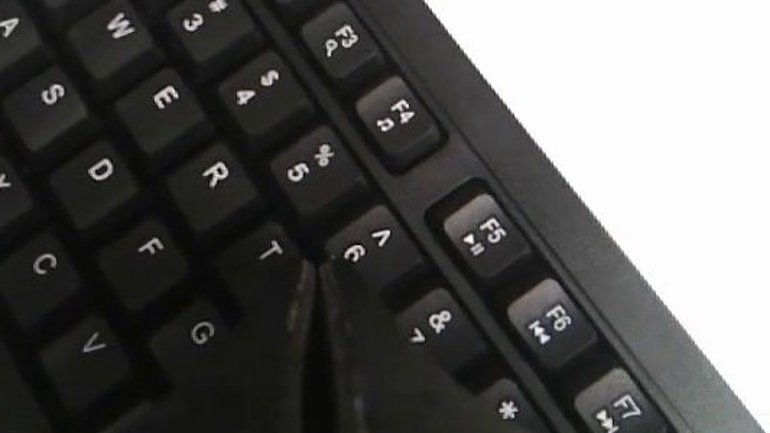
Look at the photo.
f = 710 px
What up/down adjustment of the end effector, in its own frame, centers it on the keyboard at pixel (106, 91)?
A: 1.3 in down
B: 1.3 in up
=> B
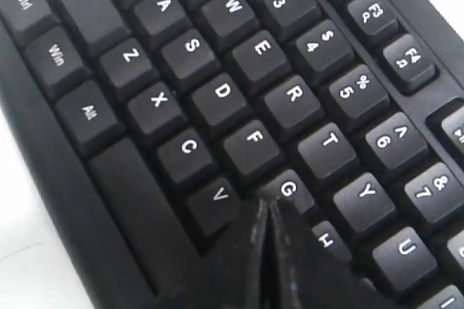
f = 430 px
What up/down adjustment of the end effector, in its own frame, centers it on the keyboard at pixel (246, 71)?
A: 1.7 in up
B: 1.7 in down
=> A
